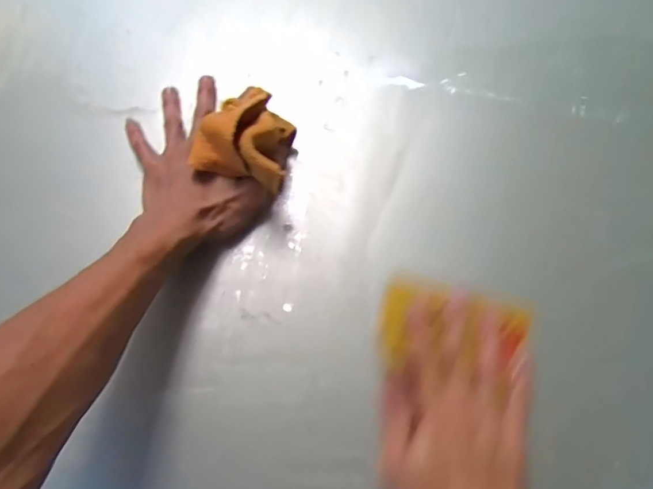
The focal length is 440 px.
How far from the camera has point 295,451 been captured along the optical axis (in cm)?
32.7

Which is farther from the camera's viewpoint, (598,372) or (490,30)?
(490,30)

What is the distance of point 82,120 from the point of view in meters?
0.625

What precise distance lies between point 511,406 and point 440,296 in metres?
0.093

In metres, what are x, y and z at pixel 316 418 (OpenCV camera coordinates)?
(-0.008, 0.131, 0.334)

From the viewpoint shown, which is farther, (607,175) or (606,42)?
(606,42)

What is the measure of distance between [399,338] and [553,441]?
0.129m

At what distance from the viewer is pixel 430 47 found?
0.474 m

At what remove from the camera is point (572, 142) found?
1.422 ft

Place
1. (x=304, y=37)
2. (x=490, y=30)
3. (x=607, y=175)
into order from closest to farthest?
(x=607, y=175), (x=304, y=37), (x=490, y=30)

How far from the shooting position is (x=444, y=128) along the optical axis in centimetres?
43.3

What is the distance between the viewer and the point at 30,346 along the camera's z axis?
0.226 m

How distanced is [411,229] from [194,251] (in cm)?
18.4

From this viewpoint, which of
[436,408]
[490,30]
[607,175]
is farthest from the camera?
[490,30]

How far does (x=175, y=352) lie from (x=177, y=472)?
87 millimetres

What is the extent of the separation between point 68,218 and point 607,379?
75.0 cm

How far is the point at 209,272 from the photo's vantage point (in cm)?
36.3

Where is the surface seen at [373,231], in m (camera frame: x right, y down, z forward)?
(0.041, -0.011, 0.386)

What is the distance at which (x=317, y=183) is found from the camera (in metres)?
0.390

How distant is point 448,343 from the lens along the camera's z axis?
0.337m

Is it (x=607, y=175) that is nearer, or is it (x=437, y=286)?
(x=437, y=286)

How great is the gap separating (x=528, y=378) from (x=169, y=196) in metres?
0.310

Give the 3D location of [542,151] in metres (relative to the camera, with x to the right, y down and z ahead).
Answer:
(0.209, -0.090, 0.433)
